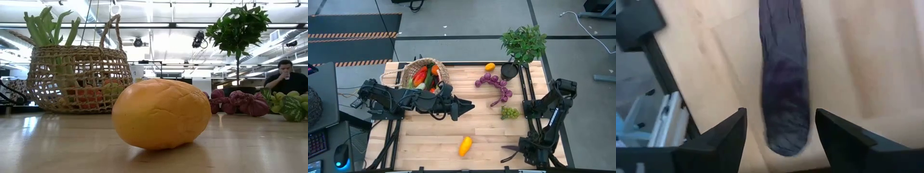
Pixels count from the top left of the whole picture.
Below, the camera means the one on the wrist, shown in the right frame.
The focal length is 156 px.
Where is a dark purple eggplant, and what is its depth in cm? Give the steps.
Pixel: (783, 81)
Edges: (762, 78), (807, 77)
Size in the image = √((807 - 762)² + (78 - 77)²) = 45 px
True size ≈ 3.3 cm
Depth = focal length × true size / size in the image = 156 × 3.3 / 45 = 11.4 cm
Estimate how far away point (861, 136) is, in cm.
6.6
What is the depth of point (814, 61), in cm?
12.0
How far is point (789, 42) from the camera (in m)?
0.107
